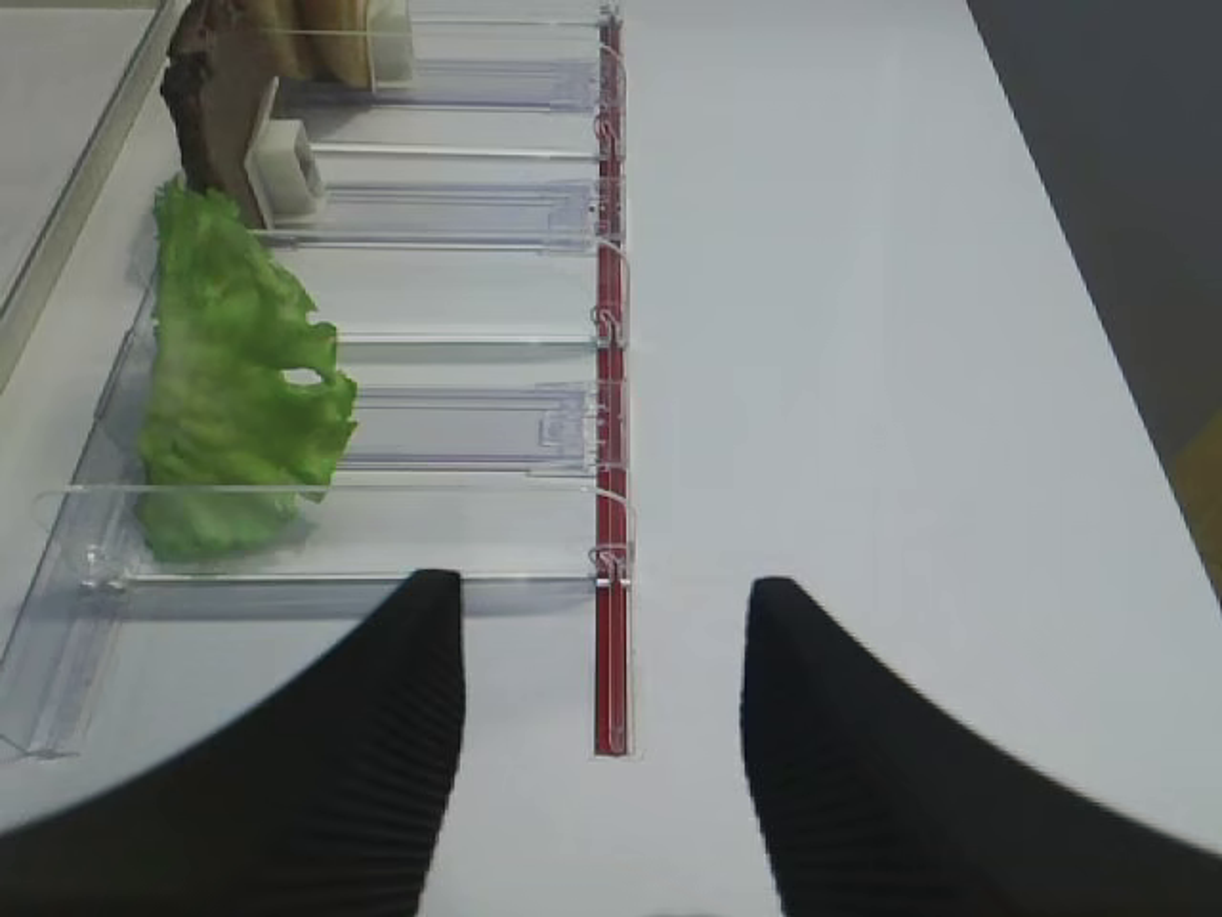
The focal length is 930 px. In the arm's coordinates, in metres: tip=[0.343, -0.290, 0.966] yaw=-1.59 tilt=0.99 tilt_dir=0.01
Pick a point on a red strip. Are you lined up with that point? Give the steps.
Red strip: at (611, 480)
Where the gripper would land if it went straight down: (641, 868)
Offset right in the image ≈ -0.008 m
Offset up in the image ≈ 0.127 m
Image right, in the arm's axes = (cos(yaw), sin(yaw)) = (cos(-1.59), sin(-1.59)) = (-0.019, -1.000)
Image up, in the arm's axes = (-sin(yaw), cos(yaw)) = (1.000, -0.019)
Move = offset right · image right + offset up · image up = -0.008 · (-0.019, -1.000) + 0.127 · (1.000, -0.019) = (0.127, 0.006) m
Goal = tip + move = (0.343, -0.290) + (0.127, 0.006) = (0.470, -0.284) m
Length of the move = √(0.127² + 0.006²) = 0.127 m
Lined up (within 0.02 m)? 0.127 ≥ 0.02, so no
